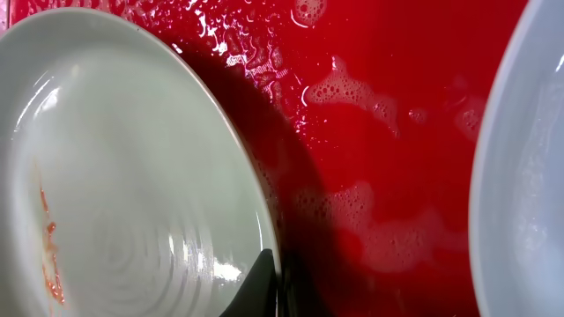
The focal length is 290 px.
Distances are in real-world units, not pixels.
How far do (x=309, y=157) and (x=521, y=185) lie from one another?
5.3 centimetres

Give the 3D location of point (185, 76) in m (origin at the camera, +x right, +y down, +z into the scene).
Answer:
(-0.034, -0.030, 0.104)

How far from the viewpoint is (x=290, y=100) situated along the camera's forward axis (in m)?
0.092

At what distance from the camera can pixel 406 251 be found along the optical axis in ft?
0.270

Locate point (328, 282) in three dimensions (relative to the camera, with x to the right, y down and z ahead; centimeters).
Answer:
(1.6, 4.0, 9.2)

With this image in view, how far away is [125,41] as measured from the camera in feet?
0.363

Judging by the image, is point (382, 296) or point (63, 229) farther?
point (63, 229)

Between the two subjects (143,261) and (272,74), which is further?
(143,261)

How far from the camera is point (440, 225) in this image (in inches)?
3.08

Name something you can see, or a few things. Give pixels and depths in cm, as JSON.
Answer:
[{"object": "wet tray", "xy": [370, 132], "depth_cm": 8.3}]

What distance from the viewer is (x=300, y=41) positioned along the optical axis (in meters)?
0.089

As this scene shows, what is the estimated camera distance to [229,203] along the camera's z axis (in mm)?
101

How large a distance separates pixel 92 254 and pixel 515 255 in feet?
0.518

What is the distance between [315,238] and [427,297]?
36 millimetres

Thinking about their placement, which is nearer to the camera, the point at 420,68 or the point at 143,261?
the point at 420,68

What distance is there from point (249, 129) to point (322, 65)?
32 millimetres

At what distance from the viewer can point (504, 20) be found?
0.069 m

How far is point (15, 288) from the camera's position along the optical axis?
149 mm
